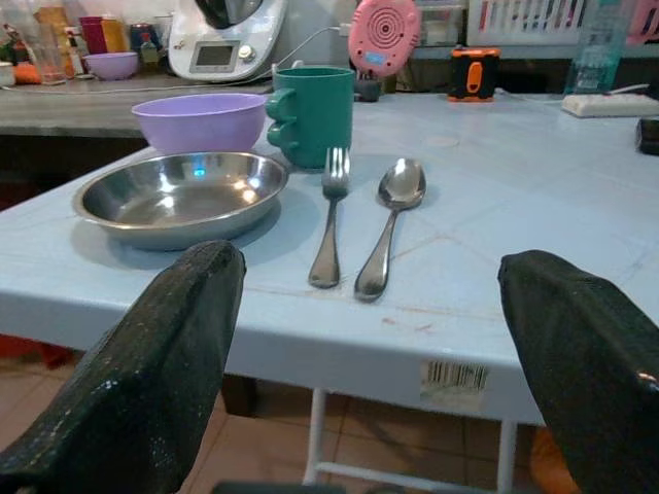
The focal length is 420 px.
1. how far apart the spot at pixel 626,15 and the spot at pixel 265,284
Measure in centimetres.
~73.8 centimeters.
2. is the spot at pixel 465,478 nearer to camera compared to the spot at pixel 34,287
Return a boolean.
False
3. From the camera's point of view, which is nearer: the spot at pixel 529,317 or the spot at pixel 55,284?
The spot at pixel 529,317.
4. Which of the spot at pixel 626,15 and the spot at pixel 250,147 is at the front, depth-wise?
The spot at pixel 250,147.
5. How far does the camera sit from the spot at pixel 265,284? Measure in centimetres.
~25.2 centimeters.
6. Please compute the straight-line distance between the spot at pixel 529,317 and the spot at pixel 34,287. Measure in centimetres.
~29.1 centimeters.
